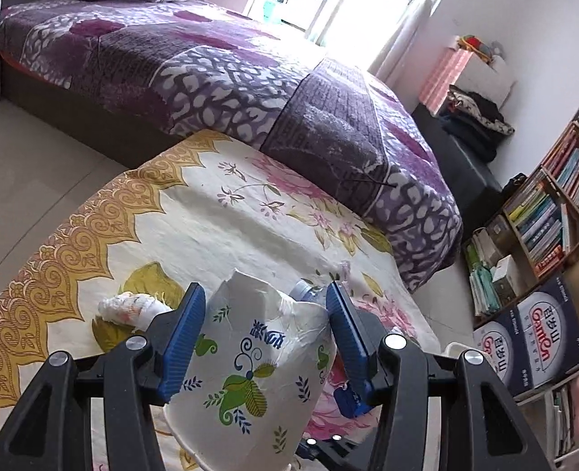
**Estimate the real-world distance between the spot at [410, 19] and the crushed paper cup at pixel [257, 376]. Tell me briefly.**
Around 258.3 cm, point to point.

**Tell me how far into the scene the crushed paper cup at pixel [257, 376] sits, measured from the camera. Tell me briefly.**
Approximately 9.5 cm.

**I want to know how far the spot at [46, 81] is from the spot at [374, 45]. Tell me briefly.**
That's roughly 242.1 cm.

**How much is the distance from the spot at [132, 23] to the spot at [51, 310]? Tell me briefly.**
87.2 cm

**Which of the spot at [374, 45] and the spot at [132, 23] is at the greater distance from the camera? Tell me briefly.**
Probably the spot at [374, 45].

